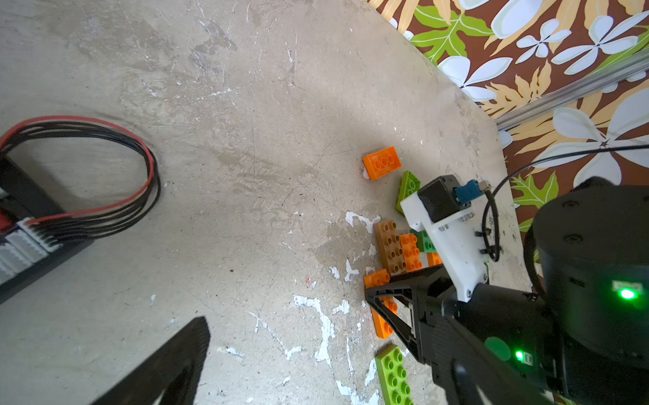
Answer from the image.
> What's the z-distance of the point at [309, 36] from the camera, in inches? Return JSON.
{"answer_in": 12.2}
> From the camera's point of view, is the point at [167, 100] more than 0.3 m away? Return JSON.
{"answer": false}
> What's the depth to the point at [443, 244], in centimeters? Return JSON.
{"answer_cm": 18.9}
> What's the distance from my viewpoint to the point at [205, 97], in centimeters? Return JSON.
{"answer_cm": 21.3}
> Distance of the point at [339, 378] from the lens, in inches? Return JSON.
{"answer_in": 9.0}
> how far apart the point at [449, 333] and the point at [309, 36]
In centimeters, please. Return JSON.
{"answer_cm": 34.6}
